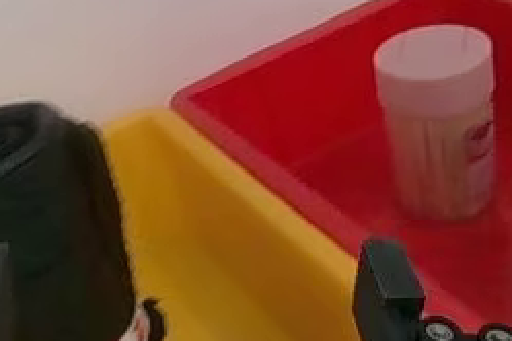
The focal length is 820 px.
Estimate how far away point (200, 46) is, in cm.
50.0
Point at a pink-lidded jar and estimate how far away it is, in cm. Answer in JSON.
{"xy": [434, 68], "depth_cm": 34.3}
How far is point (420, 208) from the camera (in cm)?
38.3
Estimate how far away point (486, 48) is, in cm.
34.6
